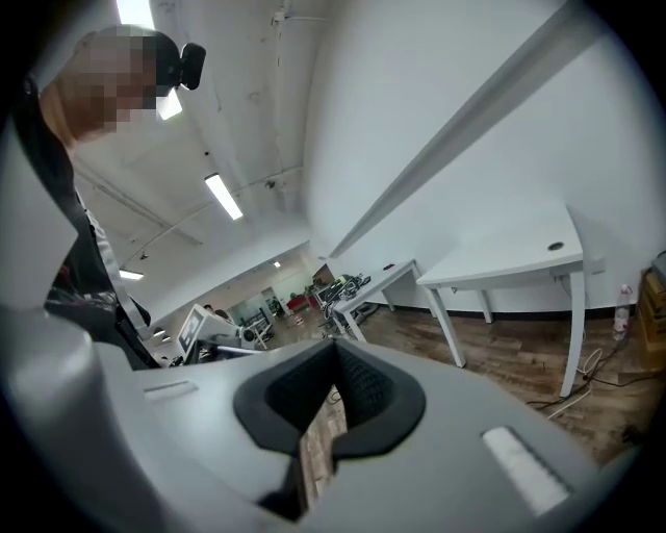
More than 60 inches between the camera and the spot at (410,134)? No
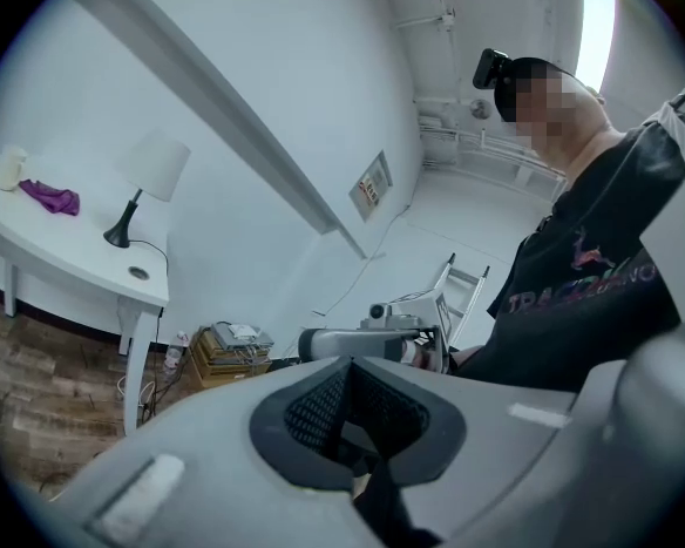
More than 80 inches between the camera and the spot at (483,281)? No
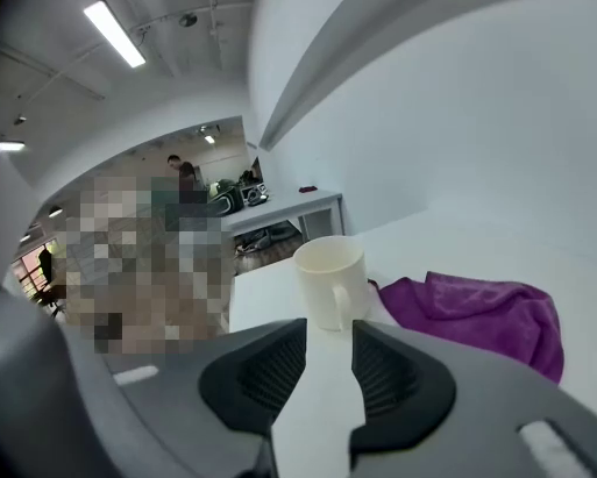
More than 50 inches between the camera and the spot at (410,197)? No
